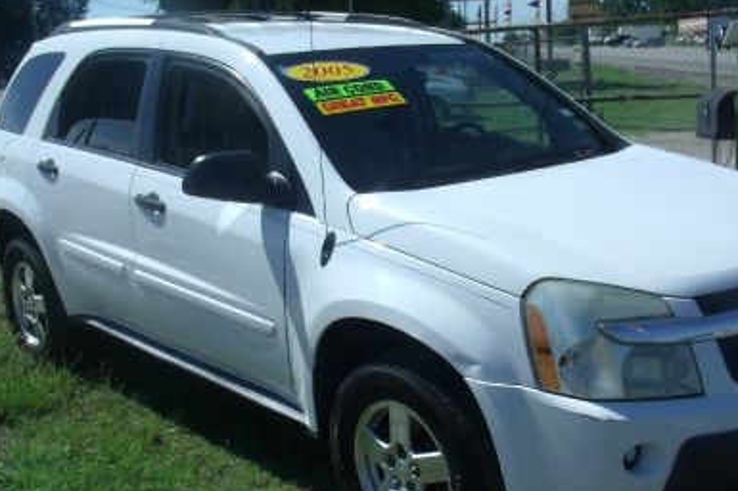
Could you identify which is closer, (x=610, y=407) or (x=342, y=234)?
(x=610, y=407)

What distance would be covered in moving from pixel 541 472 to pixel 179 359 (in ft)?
6.82

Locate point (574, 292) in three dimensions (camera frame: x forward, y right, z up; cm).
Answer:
(295, 57, -13)

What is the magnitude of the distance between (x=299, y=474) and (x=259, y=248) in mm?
1028

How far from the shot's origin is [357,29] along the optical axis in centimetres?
477

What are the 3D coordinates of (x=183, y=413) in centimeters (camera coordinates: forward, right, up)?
(514, -87, -79)

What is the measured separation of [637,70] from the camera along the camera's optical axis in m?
32.6

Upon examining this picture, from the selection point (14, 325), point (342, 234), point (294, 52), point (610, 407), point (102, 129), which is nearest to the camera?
point (610, 407)

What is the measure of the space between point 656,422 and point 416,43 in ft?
7.73

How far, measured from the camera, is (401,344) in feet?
11.2

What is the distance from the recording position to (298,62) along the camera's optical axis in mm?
4203

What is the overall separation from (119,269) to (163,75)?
0.86 m

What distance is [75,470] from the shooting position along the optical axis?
174 inches

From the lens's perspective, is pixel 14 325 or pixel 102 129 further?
pixel 14 325

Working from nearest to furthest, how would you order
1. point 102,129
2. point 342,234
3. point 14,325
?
point 342,234
point 102,129
point 14,325

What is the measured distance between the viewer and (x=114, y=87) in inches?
201

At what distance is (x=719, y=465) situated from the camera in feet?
9.38

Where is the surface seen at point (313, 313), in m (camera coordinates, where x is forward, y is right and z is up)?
(3.63, -0.18, -0.23)

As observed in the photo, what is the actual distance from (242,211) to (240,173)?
0.27 metres

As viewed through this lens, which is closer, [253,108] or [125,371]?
[253,108]

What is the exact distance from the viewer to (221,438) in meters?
4.80

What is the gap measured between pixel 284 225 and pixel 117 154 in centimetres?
140

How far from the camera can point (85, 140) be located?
5.21 metres
